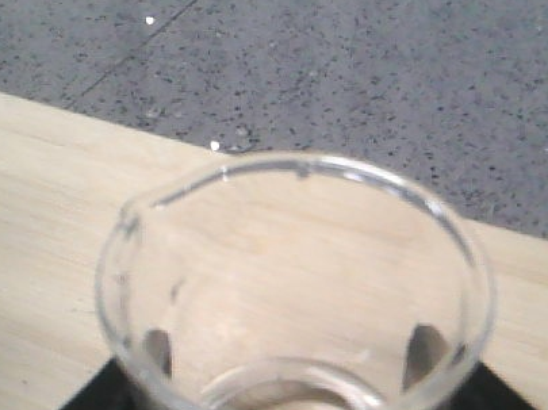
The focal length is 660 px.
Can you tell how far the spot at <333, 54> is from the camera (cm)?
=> 28.6
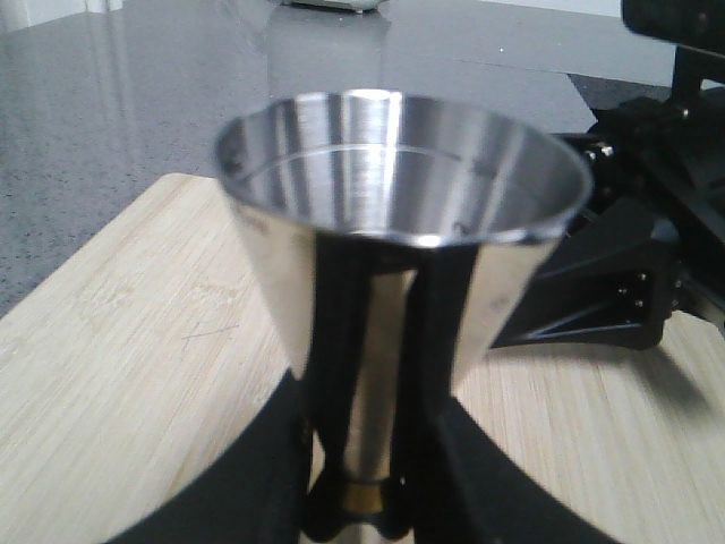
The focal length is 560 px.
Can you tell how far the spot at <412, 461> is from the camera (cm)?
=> 8.9
